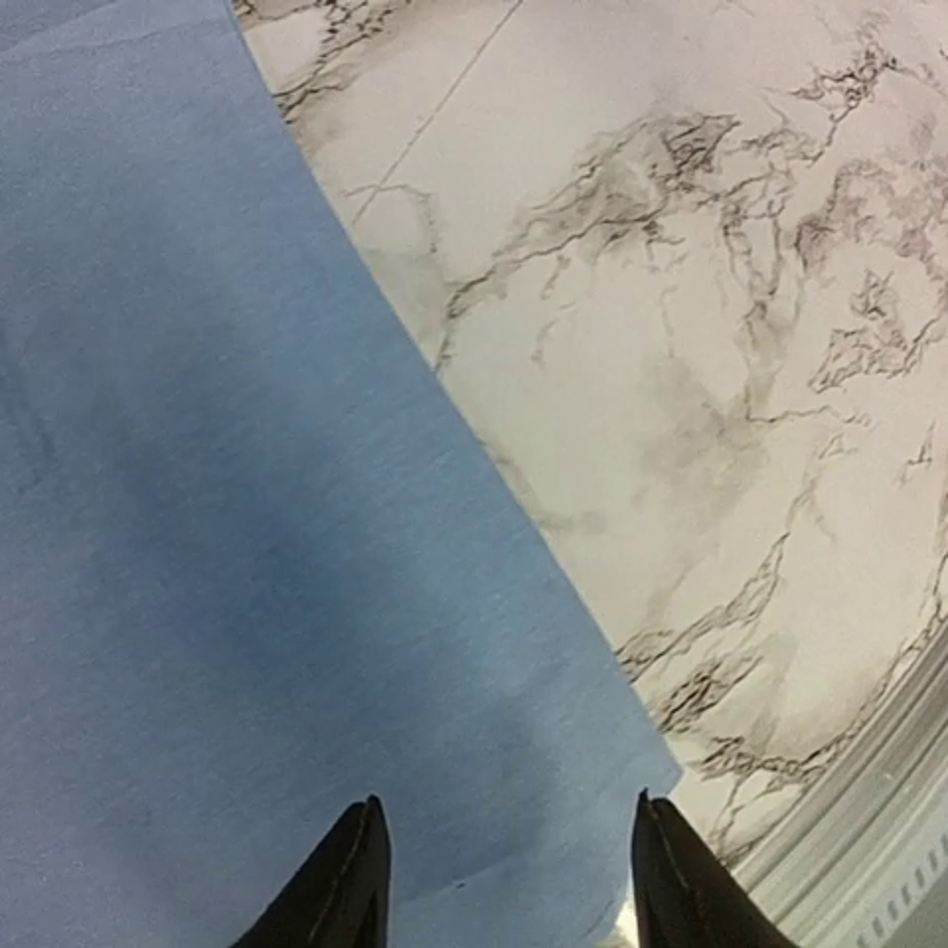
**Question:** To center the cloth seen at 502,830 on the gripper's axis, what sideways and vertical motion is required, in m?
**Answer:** 0.002 to the left, then 0.072 down

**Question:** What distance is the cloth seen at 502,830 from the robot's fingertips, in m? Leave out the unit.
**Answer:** 0.089

